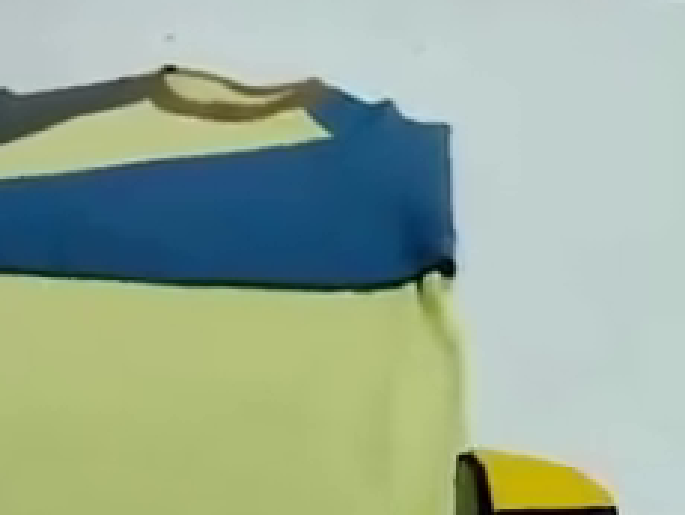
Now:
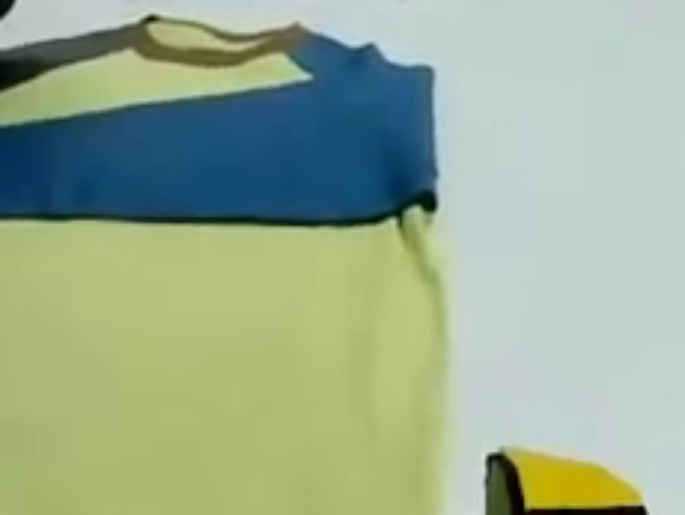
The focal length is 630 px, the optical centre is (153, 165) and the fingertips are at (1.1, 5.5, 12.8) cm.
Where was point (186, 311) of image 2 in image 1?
[206, 374]
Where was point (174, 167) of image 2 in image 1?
[193, 225]
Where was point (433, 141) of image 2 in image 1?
[450, 201]
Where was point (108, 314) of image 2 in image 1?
[129, 374]
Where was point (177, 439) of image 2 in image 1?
[196, 501]
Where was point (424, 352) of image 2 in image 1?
[442, 419]
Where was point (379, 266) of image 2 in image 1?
[398, 331]
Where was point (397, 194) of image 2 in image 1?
[416, 259]
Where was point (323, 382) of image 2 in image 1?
[342, 447]
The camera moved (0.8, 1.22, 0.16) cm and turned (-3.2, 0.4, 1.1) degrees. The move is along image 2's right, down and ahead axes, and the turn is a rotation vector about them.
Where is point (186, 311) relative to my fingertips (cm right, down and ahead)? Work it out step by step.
In image 1: (206, 374)
Lens distortion: too large to triangulate
Depth by eye ≈ 25.8 cm
Right of the camera = (x - centre x) * depth / focal length = (186 - 153) * 25.8 / 630 = 1.4 cm
Down from the camera = (y - centre y) * depth / focal length = (311 - 165) * 25.8 / 630 = 6.0 cm
From the fingertips = (right, down, depth) - fingertips = (1.4, 6.0, 25.8) - (1.1, 5.5, 12.8) = (0.3, 0.5, 13.0) cm
Between the fingers? no
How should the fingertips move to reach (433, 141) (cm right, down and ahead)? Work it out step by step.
In image 1: (450, 201)
Lens distortion: too large to triangulate
Depth by eye ≈ 31.6 cm
Right of the camera ≈ 15.1 cm
Down from the camera ≈ -1.3 cm
From the fingertips = (right, down, depth) - fingertips = (15.1, -1.3, 31.6) - (1.1, 5.5, 12.8) = (14.0, -6.8, 18.8) cm
Between the fingers? no
